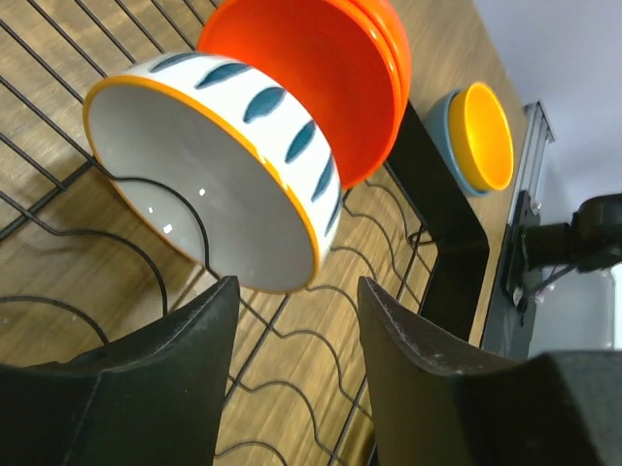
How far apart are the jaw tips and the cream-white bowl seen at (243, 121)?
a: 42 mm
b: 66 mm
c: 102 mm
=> b
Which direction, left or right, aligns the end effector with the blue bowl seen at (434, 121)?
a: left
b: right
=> b
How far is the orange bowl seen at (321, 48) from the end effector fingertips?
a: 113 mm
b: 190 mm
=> a
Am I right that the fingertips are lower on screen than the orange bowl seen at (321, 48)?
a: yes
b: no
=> a
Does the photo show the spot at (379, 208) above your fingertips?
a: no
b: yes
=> b
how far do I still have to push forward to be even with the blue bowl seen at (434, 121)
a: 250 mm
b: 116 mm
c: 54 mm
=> a
